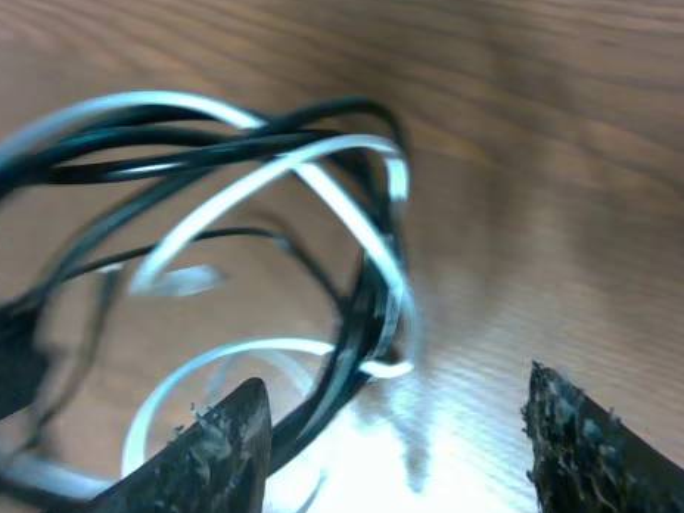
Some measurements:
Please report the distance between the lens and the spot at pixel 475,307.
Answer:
22.0 cm
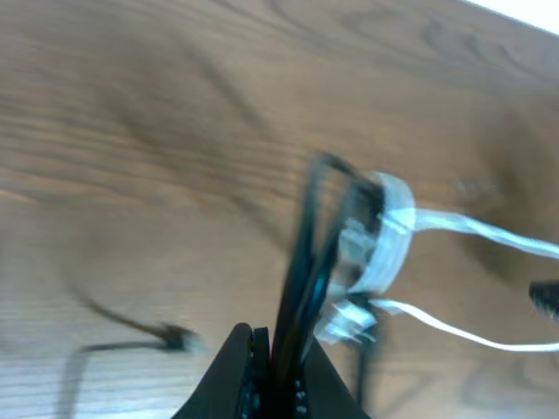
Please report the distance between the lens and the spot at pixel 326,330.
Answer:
40.0 cm
